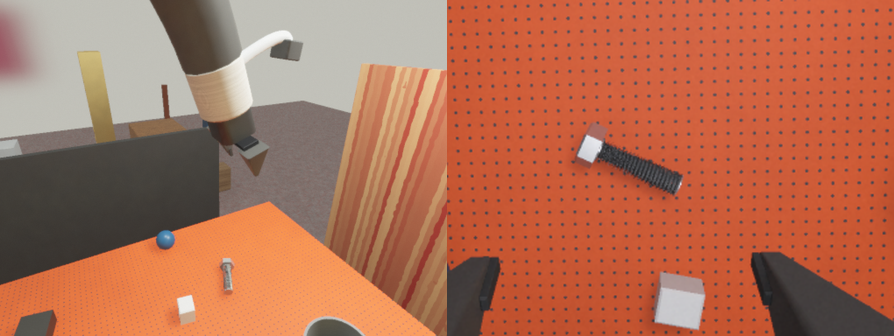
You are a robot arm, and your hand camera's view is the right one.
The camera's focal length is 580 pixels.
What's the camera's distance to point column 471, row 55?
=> 14.4 inches
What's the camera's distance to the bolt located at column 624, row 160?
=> 14.3 inches
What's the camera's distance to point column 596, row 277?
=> 15.7 inches
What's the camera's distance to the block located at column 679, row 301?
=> 14.7 inches
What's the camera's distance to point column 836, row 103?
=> 14.9 inches
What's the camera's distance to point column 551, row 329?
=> 15.9 inches
